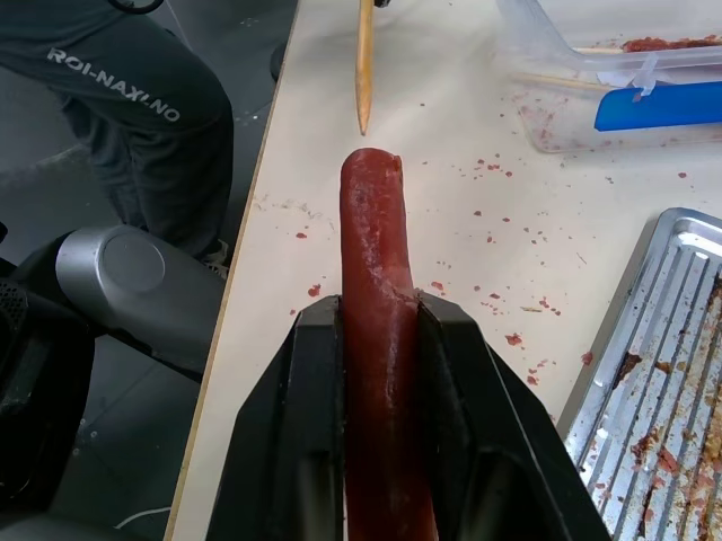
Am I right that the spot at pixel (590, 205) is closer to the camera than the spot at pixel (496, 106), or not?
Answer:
yes
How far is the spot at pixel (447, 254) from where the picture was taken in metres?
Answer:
approx. 0.230m
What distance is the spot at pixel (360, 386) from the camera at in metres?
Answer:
approx. 0.080m
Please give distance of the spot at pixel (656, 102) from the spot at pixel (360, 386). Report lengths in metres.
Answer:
approx. 0.238m
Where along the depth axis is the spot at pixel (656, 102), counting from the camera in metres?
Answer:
approx. 0.227m
